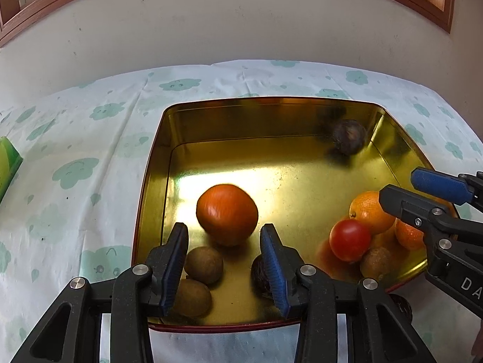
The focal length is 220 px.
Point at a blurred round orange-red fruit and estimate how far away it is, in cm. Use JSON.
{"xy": [226, 214], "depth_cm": 12.3}
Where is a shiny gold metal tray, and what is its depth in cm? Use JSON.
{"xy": [292, 159], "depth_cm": 20.6}
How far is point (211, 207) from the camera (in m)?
0.126
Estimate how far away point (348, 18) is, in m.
0.386
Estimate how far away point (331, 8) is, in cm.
37.5
